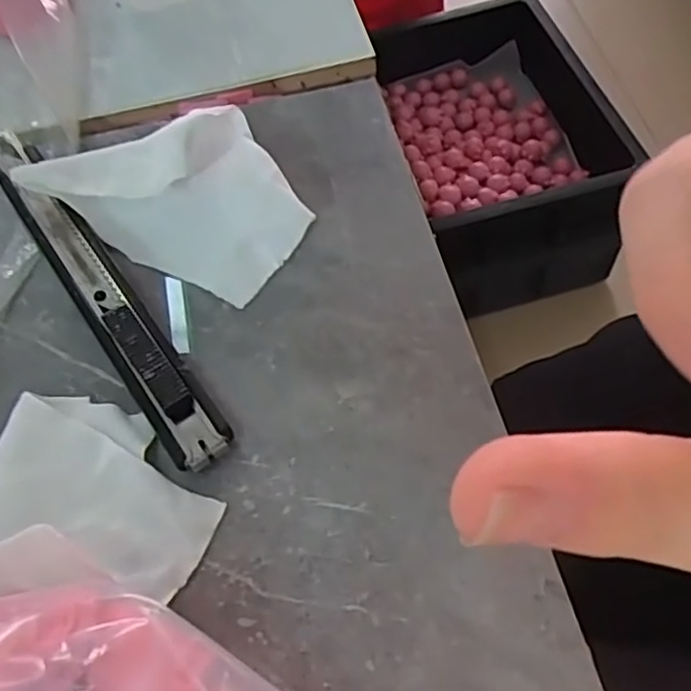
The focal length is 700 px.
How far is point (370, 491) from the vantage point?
6.59 inches

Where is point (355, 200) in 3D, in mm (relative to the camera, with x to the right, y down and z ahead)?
(3, -44, 212)

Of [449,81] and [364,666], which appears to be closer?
[364,666]

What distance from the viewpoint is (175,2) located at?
10.10 inches

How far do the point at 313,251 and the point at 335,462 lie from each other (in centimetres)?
6.3

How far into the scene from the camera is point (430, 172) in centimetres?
100.4

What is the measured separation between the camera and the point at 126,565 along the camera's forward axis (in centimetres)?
15.9

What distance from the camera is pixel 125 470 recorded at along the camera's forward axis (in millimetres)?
167

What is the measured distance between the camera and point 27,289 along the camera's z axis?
7.89 inches

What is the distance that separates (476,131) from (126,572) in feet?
3.35

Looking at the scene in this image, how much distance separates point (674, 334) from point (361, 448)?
0.10 m

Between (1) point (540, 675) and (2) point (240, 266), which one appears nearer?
(1) point (540, 675)

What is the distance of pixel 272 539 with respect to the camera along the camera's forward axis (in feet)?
0.54

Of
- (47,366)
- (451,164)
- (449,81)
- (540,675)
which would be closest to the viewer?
(540,675)

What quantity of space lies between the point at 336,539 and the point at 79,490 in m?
0.06

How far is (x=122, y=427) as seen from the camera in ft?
0.57

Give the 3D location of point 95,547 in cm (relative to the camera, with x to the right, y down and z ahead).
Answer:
(-5.7, 4.6, 16.2)

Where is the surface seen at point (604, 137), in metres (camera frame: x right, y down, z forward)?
(0.430, -0.346, 1.159)

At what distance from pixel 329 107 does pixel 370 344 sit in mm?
93

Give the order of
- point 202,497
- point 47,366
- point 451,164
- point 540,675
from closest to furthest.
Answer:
point 540,675, point 202,497, point 47,366, point 451,164

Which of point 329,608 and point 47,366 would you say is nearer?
point 329,608

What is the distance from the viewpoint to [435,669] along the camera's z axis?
0.15m

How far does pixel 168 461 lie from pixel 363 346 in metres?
0.06
